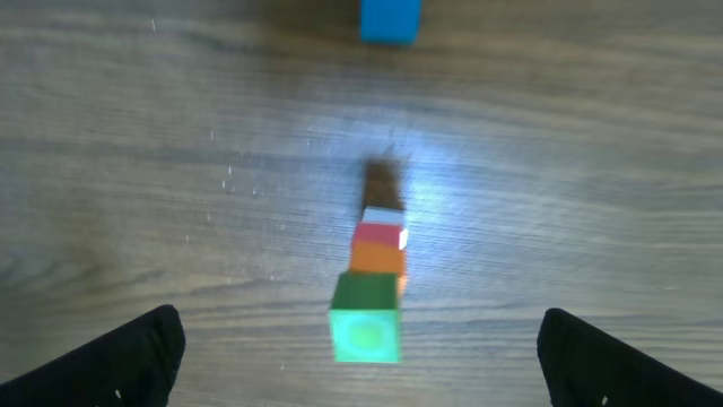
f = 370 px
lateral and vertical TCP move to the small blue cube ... 12mm right and 70mm up.
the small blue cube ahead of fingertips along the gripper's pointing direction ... 120mm.
